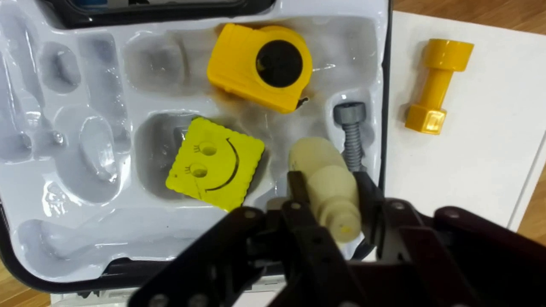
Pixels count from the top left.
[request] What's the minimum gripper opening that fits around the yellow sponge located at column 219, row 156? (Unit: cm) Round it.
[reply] Roughly 5 cm
